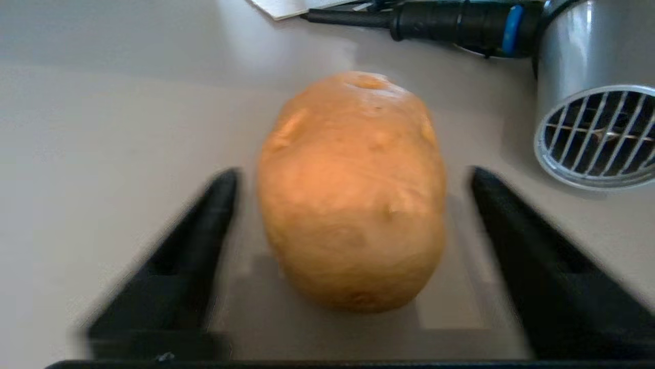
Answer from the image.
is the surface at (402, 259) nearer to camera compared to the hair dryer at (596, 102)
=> yes
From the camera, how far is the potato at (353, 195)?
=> 80 millimetres
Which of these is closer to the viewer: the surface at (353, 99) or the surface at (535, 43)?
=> the surface at (353, 99)
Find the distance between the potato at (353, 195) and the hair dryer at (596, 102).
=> 122 millimetres
